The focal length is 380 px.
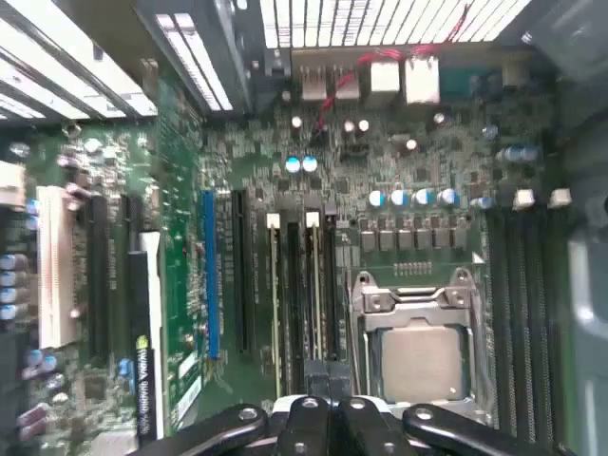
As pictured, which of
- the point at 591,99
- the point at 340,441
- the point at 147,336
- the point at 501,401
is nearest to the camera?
the point at 340,441

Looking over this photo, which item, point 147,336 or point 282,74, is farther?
point 282,74

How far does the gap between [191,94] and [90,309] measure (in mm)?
128

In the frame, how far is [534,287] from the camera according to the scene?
21.4 centimetres

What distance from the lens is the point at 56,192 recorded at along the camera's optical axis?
0.201 meters

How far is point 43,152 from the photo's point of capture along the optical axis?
21.5cm

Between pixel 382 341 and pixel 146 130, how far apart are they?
179mm

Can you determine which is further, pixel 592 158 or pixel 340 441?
pixel 592 158

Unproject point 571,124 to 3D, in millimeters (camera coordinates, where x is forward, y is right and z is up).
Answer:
(207, 150, 61)

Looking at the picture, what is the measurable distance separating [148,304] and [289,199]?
0.327 feet

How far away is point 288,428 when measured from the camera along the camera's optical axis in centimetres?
9.7

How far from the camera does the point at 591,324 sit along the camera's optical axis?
0.671 feet

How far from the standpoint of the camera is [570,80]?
0.207m

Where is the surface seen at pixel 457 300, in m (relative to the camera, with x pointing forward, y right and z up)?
(0.209, 0.087, -0.037)

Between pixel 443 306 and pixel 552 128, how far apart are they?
0.123m

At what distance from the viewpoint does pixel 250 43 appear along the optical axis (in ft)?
0.568

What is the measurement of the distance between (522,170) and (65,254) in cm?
26.3

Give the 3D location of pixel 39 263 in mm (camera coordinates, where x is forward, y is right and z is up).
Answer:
(210, -148, -17)

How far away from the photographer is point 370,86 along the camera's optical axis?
0.192 m

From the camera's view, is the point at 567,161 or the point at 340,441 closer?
the point at 340,441

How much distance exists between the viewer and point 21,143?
0.704 feet

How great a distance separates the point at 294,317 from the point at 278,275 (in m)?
0.025

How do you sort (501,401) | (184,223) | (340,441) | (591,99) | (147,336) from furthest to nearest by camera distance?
(501,401)
(591,99)
(184,223)
(147,336)
(340,441)
